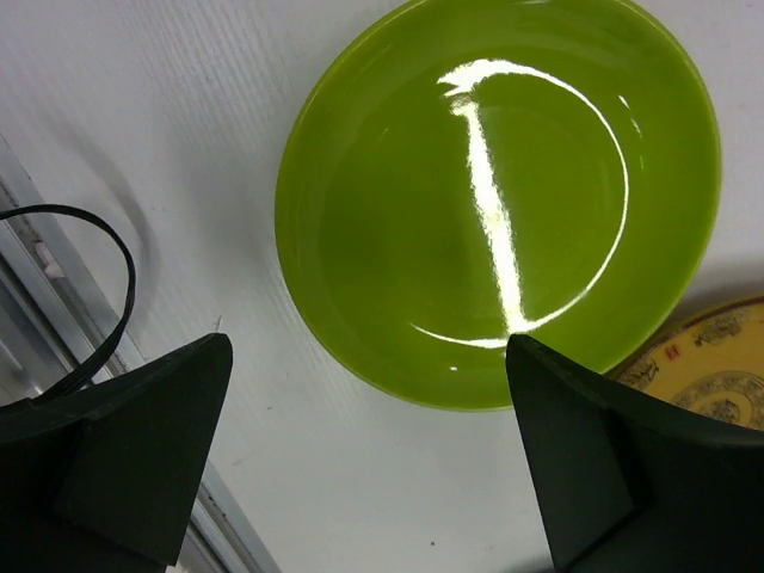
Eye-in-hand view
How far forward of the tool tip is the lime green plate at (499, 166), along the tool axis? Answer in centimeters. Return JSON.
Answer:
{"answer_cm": 6}
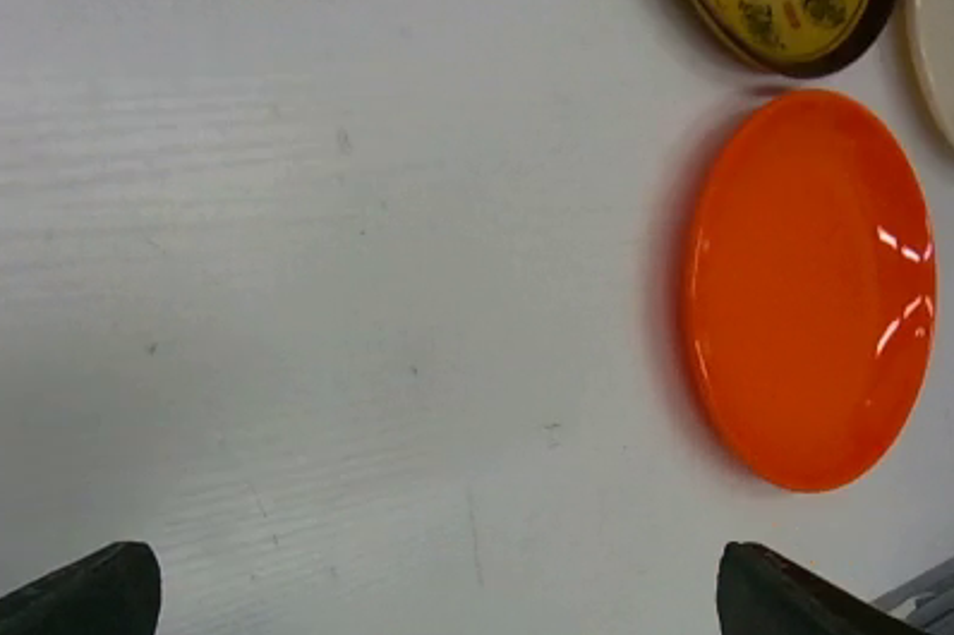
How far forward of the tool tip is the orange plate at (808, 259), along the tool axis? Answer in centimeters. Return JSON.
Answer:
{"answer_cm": 21}
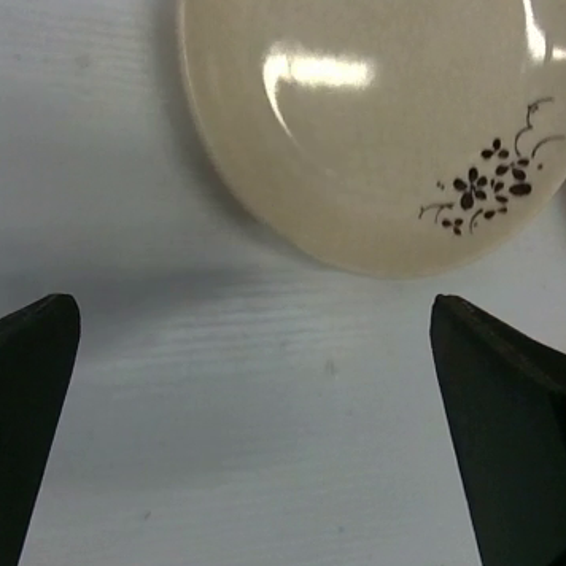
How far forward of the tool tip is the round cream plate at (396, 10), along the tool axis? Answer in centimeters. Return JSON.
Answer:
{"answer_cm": 10}
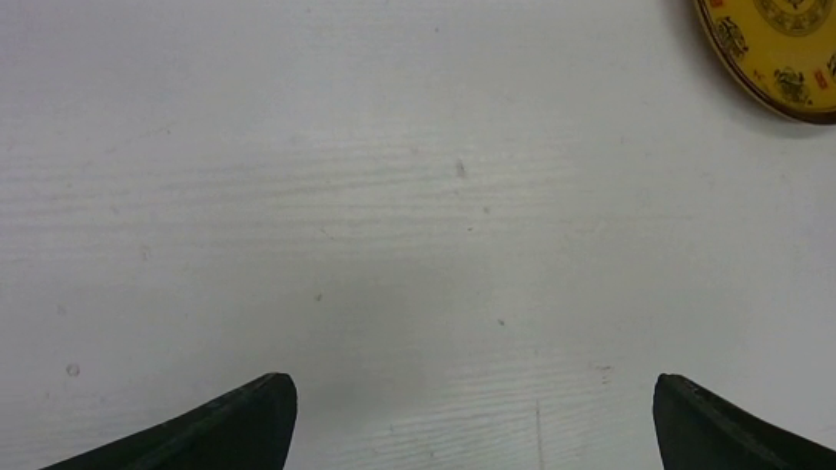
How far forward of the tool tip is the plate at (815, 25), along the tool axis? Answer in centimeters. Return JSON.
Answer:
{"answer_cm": 22}
